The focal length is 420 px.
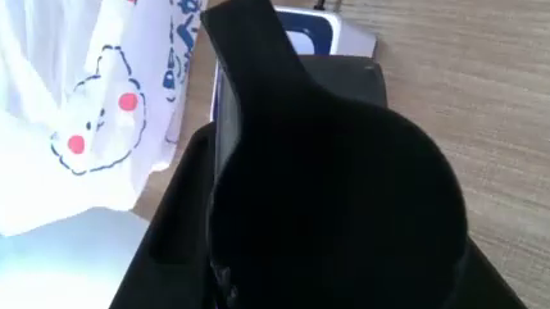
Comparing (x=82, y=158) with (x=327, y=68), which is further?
(x=82, y=158)

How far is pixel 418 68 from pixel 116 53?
0.203m

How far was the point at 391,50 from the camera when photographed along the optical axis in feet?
0.926

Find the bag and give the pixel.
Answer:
(72, 69)

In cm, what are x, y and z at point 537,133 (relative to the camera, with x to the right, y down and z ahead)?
(14.5, -1.1, 24.0)

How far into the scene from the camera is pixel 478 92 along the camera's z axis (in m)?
0.255

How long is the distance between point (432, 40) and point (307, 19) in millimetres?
81

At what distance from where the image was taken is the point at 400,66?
27.9 cm

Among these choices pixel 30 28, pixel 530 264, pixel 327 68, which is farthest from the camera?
pixel 30 28

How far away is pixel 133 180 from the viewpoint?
35.6 cm

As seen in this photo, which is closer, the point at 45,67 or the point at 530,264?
the point at 530,264

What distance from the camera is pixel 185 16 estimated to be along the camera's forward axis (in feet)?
1.133

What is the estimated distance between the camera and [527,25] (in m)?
0.244

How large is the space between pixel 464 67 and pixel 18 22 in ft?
1.177

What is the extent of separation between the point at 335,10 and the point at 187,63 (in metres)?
0.138

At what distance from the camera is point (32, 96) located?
0.374 meters

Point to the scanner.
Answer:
(336,31)

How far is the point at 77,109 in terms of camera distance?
0.940 ft

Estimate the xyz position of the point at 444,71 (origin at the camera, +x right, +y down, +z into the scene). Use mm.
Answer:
(104, -52, 265)
